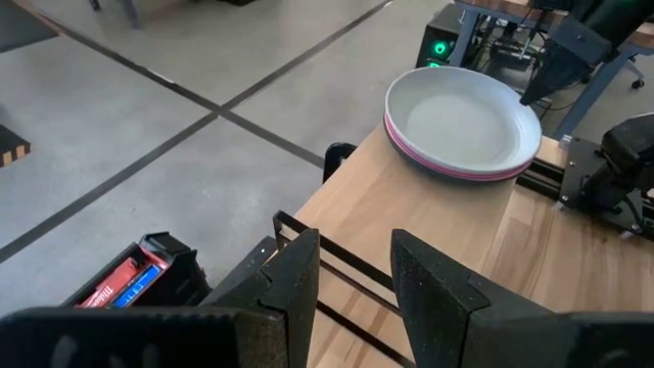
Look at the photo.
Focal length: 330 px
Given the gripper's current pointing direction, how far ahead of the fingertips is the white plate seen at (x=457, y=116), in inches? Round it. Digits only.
15
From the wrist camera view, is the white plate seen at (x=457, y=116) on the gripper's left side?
No
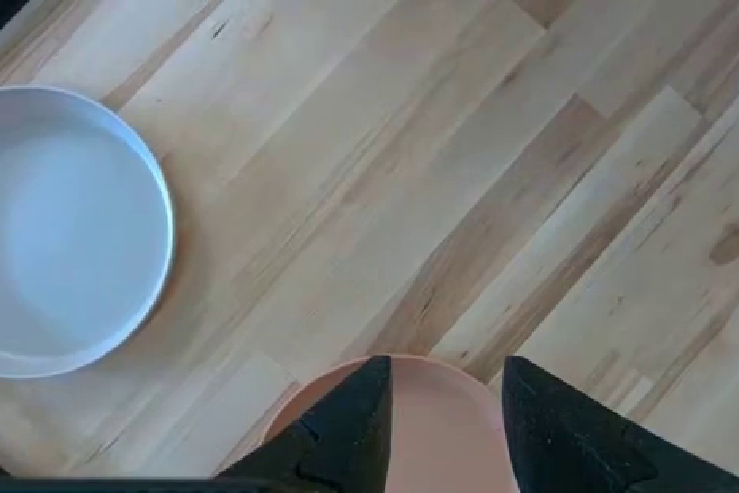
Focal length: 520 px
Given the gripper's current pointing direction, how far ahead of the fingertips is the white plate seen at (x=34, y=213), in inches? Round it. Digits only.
9
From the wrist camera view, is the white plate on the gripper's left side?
Yes
